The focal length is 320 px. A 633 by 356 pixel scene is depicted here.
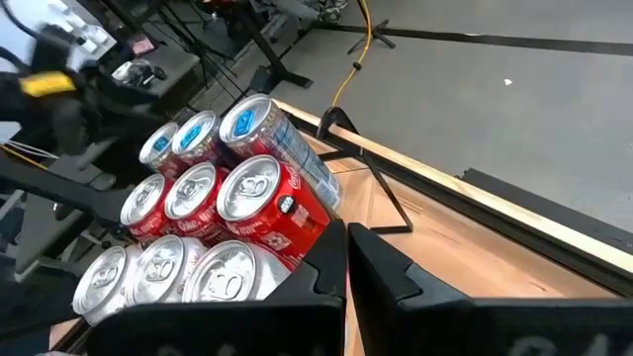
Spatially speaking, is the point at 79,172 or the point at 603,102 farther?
the point at 603,102

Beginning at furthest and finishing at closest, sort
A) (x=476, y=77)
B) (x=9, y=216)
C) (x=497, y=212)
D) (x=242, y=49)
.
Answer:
(x=242, y=49), (x=9, y=216), (x=476, y=77), (x=497, y=212)

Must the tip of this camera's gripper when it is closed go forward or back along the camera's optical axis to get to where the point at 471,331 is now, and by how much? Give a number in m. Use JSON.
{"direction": "back", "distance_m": 0.074}

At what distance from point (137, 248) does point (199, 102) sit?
340.7 cm

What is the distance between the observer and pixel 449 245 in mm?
405

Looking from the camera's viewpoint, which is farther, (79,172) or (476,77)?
(476,77)

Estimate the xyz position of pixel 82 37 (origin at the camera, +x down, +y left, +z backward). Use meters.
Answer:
(-1.079, 1.842, -2.426)

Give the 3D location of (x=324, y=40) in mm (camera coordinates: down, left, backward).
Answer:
(-1235, -21, -2862)

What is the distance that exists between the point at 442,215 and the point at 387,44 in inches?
86.27

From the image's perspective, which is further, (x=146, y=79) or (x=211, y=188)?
(x=146, y=79)

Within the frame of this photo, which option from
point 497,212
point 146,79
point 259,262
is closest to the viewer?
point 259,262

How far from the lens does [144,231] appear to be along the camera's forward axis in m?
0.277

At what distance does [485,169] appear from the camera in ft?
4.558

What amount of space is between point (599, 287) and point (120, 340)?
0.410m

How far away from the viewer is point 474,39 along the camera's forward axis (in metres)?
1.906

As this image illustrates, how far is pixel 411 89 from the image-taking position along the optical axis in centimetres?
192.4

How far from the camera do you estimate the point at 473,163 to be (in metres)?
1.436

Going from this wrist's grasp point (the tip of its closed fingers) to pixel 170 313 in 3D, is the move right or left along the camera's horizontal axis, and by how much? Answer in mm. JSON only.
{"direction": "left", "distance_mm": 27}

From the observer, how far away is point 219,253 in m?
0.198

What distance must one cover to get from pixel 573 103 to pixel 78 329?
184.9 centimetres

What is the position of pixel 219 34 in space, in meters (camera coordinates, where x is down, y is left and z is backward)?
(-1.619, 1.166, -3.584)

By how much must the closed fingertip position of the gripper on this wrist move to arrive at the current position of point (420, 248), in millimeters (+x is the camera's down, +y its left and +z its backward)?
(75, -119, -312)

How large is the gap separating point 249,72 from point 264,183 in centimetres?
318.7

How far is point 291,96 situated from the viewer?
8.424 ft

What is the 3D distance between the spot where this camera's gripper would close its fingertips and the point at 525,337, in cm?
7.5

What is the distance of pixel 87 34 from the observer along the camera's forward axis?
2.450m

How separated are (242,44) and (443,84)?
2.552 metres
